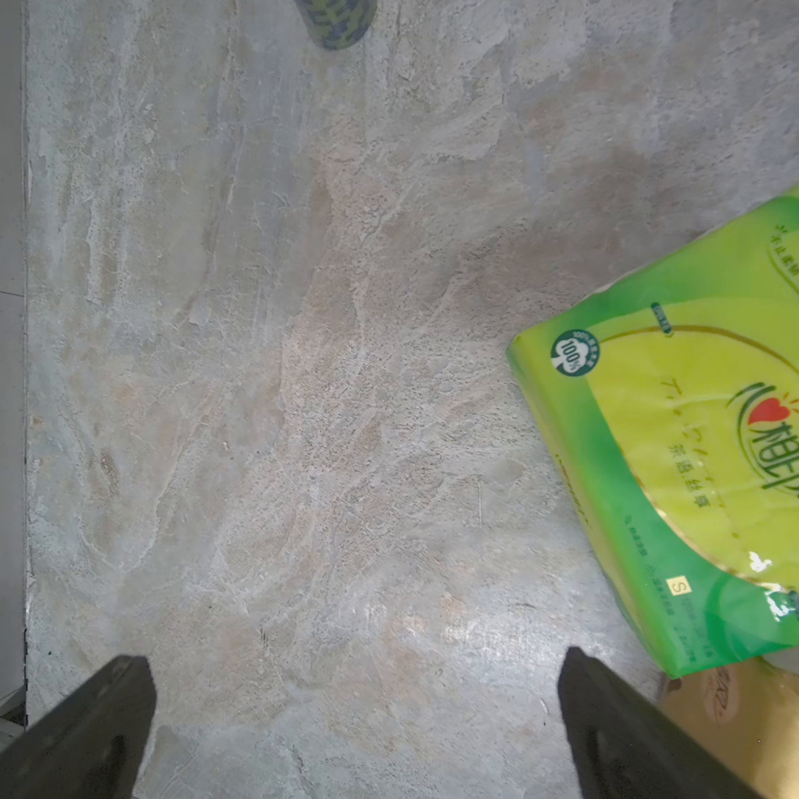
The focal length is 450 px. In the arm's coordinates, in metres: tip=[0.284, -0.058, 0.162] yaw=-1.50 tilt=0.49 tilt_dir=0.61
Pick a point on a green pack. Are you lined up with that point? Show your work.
Green pack: pixel (772, 503)
Spot straight below the gripper: (435, 500)
Error right in the picture ≈ 0.113 m
Error up in the picture ≈ 0.021 m
Picture right, in the arm's axes = (cos(yaw), sin(yaw)) = (cos(-1.50), sin(-1.50)) = (0.071, -0.997)
Picture up, in the arm's axes = (-sin(yaw), cos(yaw)) = (0.997, 0.071)
Move = error right × picture right + error up × picture up = 0.113 × (0.071, -0.997) + 0.021 × (0.997, 0.071) = (0.029, -0.111) m
New position = tip + move = (0.284, -0.058) + (0.029, -0.111) = (0.313, -0.169) m
Distance to move = √(0.029² + (-0.111)²) = 0.115 m
Lined up (within 0.02 m)? 0.115 ≥ 0.02, so no
